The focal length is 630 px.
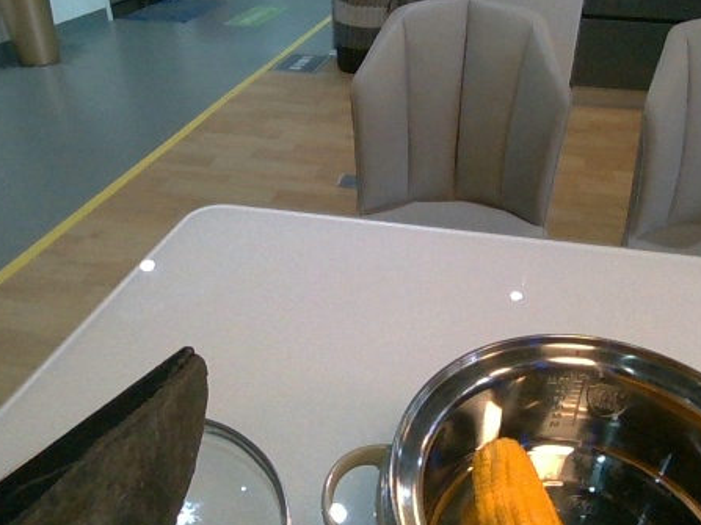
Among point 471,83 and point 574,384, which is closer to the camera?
point 574,384

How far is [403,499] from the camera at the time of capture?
1.093 feet

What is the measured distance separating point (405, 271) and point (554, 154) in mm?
693

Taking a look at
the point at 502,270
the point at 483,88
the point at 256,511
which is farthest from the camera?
the point at 483,88

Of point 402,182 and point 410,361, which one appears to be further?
point 402,182

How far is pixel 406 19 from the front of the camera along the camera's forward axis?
1.360 meters

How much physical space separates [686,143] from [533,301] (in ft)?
2.561

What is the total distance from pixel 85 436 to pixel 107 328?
2.130 ft

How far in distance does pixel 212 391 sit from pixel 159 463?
53.4 centimetres

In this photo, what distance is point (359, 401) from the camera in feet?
1.919

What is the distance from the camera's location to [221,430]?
548 mm

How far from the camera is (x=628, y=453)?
1.341ft

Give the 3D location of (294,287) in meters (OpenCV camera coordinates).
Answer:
(-0.064, 0.029, 0.741)

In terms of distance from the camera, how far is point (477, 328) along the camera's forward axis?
668 mm

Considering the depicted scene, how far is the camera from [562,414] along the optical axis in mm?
414

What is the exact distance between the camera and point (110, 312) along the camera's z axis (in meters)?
0.711

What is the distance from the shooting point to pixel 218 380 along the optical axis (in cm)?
61.7

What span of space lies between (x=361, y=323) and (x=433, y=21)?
918 millimetres

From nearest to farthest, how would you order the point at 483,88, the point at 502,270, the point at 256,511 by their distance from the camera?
the point at 256,511 → the point at 502,270 → the point at 483,88

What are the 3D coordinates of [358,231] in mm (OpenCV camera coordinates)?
(12, -42, 842)

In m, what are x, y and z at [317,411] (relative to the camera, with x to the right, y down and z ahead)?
(-0.029, 0.135, 0.576)

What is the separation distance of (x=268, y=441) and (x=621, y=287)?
44.5 centimetres

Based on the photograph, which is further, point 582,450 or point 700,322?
point 700,322
